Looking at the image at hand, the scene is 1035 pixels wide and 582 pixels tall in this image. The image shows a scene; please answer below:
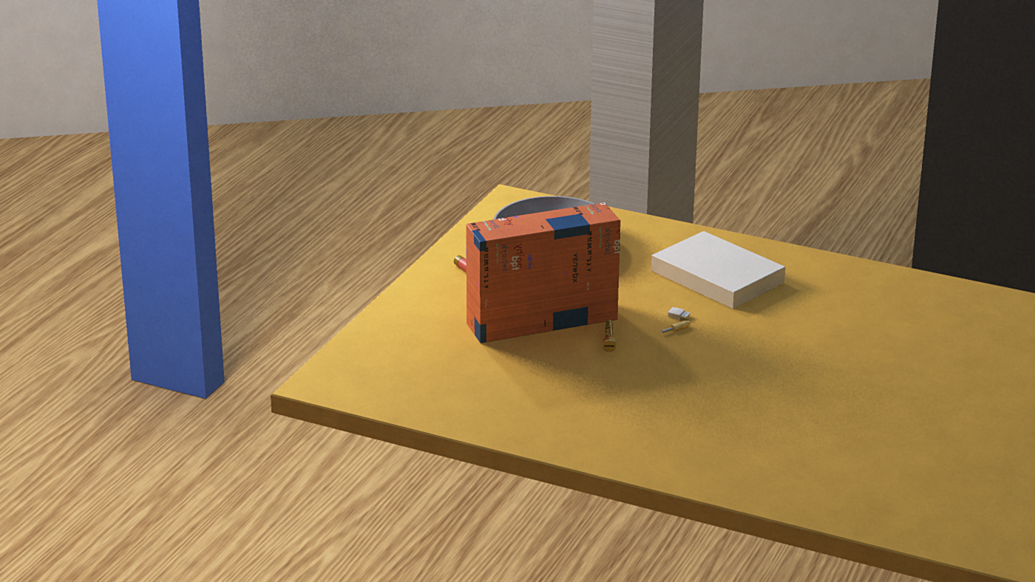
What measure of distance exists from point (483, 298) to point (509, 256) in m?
0.068

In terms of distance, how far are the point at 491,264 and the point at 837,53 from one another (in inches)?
128.96

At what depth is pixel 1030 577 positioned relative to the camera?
2.534 m

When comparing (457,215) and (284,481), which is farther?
(457,215)

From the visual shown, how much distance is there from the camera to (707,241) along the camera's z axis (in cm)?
321.7

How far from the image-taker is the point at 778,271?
3141 mm

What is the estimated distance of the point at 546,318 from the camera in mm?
3022

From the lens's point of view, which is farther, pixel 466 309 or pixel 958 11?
pixel 958 11

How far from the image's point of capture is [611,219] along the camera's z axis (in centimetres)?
299.0

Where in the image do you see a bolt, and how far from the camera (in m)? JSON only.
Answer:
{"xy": [608, 339], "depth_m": 2.977}

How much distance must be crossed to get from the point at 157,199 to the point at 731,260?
161.9 centimetres

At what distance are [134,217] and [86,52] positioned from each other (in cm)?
133.7

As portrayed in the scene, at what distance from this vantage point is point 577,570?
4070 mm

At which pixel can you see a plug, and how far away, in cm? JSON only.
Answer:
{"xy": [678, 313], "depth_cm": 306.3}

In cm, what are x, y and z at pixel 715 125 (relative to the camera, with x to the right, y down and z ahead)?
(52.3, -43.7, 583.7)

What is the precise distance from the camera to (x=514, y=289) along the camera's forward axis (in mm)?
2982

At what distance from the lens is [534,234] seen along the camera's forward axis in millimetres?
2954

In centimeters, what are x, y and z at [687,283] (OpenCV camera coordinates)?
(24.1, -1.0, 314.4)

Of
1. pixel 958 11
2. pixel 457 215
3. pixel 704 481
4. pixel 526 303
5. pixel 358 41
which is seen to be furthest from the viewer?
pixel 358 41
